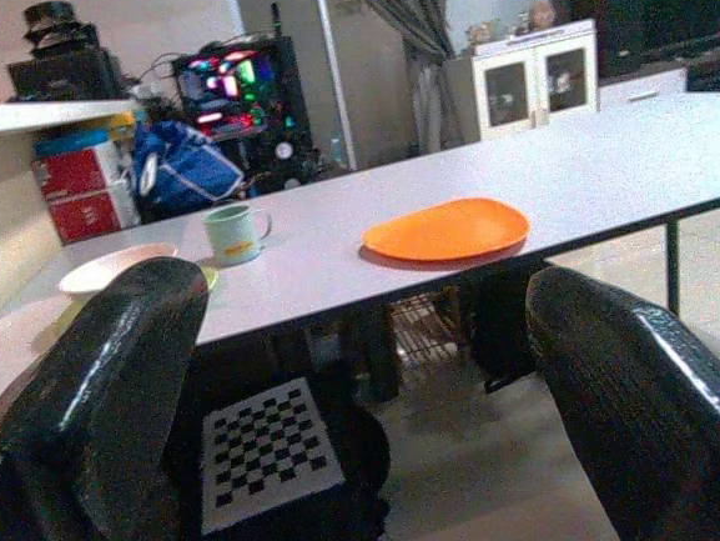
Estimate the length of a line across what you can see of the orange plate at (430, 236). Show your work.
Actual span ≈ 20.2 cm
Endpoints: (375, 250), (521, 214)
Span in the image = √((521 - 375)² + (250 - 214)²) = 150 px
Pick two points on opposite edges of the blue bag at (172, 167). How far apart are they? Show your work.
Actual span ≈ 23.1 cm
Endpoints: (135, 173), (228, 159)
Span in the image = √((228 - 135)² + (173 - 159)²) = 94 px
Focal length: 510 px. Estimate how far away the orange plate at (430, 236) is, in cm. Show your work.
Distance from the camera = focal length · actual span / span in the image = 510 · 20.2 / 150 = 68.7 cm
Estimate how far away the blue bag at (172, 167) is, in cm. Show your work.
Distance from the camera = focal length · actual span / span in the image = 510 · 23.1 / 94 = 125.3 cm
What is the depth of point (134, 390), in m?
0.071
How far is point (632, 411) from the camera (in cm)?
7.0
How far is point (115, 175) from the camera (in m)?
1.245
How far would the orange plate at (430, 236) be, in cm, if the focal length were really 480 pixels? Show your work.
Distance from the camera = focal length · actual span / span in the image = 480 · 20.2 / 150 = 64.6 cm
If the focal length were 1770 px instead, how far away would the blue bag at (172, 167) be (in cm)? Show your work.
Distance from the camera = focal length · actual span / span in the image = 1770 · 23.1 / 94 = 435.0 cm
